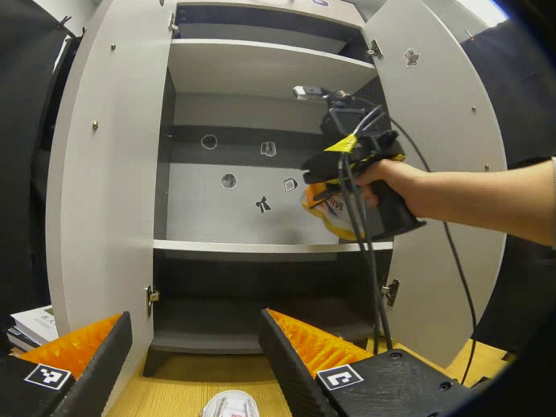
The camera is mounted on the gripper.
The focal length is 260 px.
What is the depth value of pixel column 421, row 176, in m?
approx. 0.295m

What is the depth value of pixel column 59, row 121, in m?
approx. 0.137m

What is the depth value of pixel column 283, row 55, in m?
approx. 0.536m

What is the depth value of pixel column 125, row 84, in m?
approx. 0.246m

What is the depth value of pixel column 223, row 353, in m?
approx. 0.419m

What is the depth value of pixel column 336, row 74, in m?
approx. 0.614m

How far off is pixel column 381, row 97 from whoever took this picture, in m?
approx. 0.565m

